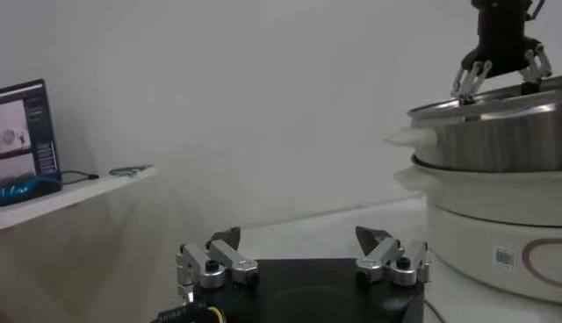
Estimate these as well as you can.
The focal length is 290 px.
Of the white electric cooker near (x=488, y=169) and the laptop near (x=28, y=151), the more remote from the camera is the laptop.
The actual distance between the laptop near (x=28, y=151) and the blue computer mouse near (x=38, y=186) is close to 30.0 centimeters.
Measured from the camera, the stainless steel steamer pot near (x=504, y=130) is 28.5 centimeters away.
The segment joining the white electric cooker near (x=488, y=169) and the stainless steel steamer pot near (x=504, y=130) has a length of 4.4 centimeters.
